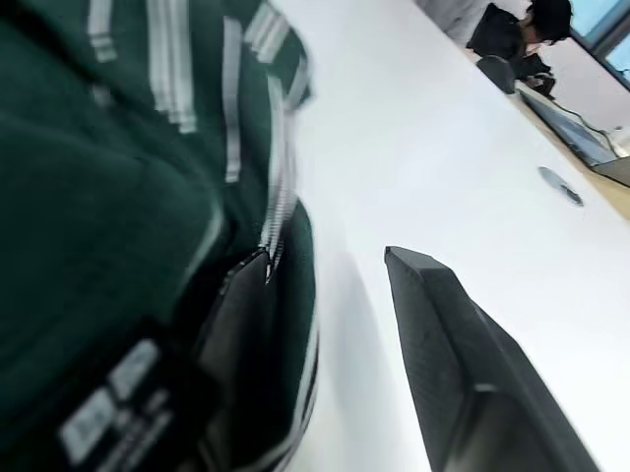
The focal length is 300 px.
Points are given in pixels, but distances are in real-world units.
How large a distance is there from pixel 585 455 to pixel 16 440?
0.096 m

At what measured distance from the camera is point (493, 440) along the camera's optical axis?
51mm

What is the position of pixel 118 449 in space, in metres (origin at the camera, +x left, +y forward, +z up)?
(0.031, 0.047, -0.032)

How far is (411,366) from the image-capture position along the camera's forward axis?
0.251ft

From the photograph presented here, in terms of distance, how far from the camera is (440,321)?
0.197ft

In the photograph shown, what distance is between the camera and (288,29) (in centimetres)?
17.5

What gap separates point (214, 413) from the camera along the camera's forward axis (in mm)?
62

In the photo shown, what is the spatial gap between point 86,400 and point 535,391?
74 mm

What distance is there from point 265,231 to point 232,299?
3.5 cm

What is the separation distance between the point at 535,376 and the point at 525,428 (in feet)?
0.034

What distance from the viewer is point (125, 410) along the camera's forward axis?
51 mm

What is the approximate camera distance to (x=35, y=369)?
0.245 feet

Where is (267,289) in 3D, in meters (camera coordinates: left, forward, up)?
(0.016, 0.093, -0.013)

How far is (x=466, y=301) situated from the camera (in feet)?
0.208

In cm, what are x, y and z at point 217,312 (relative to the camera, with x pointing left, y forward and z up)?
(2.3, 6.7, -1.4)

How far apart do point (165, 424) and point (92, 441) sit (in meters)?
0.011

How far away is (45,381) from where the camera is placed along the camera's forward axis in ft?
0.243

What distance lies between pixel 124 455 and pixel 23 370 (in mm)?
52
